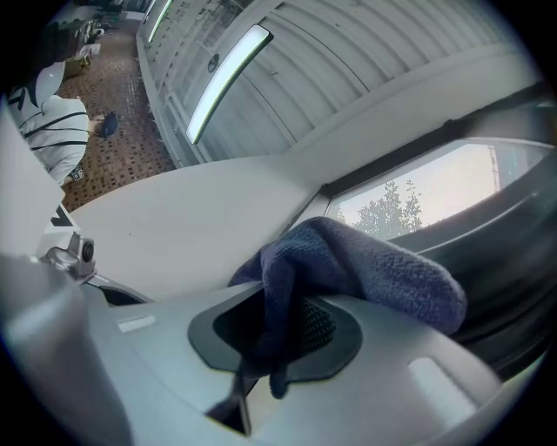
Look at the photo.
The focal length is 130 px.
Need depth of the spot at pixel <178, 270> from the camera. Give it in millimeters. 187 millimetres
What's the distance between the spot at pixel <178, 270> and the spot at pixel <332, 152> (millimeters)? 930 millimetres
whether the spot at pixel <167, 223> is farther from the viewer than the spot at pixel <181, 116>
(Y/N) N
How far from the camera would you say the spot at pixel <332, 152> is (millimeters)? 753 millimetres
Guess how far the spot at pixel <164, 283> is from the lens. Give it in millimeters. 163 millimetres
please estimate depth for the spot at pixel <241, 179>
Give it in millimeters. 369 millimetres
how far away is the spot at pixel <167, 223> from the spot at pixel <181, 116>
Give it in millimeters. 2011 millimetres
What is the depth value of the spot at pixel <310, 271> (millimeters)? 82 millimetres
